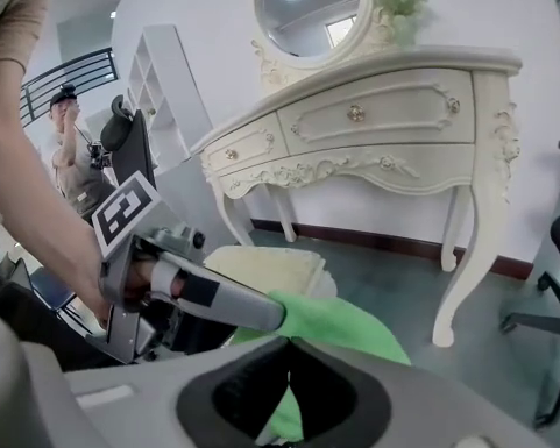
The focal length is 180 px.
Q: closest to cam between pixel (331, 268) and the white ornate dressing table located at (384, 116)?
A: the white ornate dressing table located at (384, 116)
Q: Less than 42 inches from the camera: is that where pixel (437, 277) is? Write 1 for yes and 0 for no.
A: 1
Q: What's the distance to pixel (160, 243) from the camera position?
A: ~5.2 inches
